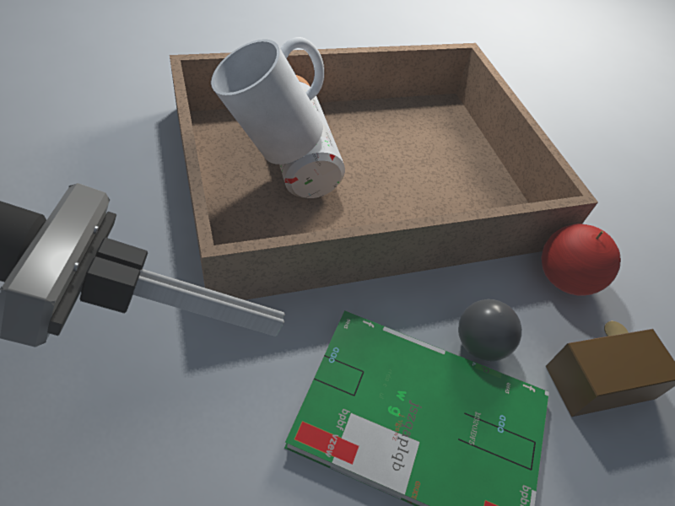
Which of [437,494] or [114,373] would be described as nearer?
[437,494]

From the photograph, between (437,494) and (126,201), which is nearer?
(437,494)

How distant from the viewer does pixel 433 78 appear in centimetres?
73.0

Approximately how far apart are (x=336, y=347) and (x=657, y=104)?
68.4 centimetres

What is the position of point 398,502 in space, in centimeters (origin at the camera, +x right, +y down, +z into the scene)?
(4.8, 19.4, 41.1)

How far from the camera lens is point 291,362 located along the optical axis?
47.3 cm

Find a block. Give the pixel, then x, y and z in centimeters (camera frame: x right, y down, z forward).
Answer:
[612,372], at (23.5, 10.2, 45.3)

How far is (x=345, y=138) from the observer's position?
66.9 cm

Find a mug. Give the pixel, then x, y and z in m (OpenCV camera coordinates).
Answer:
(272, 98), at (-0.059, -0.141, 0.480)

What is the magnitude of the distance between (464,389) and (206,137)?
41.2 centimetres

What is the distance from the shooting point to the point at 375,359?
46.8cm

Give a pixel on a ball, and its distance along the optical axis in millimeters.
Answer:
(489, 330), 459 millimeters

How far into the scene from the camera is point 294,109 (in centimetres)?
50.1

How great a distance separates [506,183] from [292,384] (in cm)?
37.5

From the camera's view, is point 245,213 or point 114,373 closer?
point 114,373

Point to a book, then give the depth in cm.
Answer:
(420, 421), 43.8 cm

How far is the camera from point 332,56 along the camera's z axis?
25.91 inches

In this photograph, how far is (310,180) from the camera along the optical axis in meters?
0.565

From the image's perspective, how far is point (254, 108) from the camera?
1.580ft

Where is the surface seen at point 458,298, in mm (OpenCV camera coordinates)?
(124, 47, 539)

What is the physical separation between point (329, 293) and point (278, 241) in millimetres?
92
